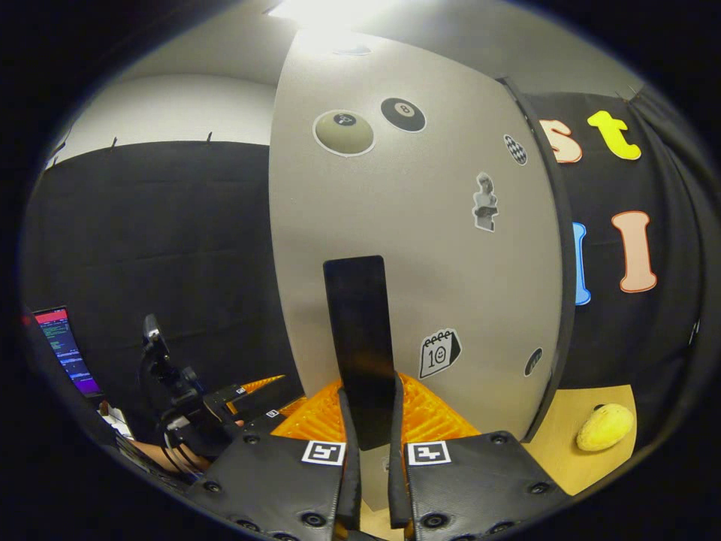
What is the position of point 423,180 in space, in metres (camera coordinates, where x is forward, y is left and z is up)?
(0.138, -0.039, 0.065)

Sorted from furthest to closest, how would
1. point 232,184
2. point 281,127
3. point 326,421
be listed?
1. point 232,184
2. point 281,127
3. point 326,421

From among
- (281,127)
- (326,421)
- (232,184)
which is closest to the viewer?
(326,421)

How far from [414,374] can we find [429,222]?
0.354 ft

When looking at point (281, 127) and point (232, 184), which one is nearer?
point (281, 127)

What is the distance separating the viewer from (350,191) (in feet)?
0.399

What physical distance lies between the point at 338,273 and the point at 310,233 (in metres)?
0.034

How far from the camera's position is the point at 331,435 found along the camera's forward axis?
0.067 metres

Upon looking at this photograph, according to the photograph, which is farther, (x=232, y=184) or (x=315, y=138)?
(x=232, y=184)

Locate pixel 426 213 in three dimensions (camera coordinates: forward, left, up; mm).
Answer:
(138, -40, 40)

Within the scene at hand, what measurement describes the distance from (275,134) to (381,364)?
0.496 feet

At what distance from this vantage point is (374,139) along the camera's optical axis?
0.415ft

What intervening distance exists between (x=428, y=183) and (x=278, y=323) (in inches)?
15.23

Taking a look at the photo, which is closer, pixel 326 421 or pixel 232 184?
pixel 326 421

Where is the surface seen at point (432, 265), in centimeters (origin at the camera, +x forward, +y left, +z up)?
(14.0, -4.3, 0.3)

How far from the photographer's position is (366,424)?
96mm

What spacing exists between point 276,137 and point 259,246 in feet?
1.132

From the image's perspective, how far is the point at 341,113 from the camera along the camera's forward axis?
12.0cm

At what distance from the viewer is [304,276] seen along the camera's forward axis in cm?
11.6

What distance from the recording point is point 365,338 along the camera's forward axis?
3.90 inches

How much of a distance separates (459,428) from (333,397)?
0.196 feet

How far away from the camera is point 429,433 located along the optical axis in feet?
0.214

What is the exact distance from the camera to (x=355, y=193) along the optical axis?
12.3 cm
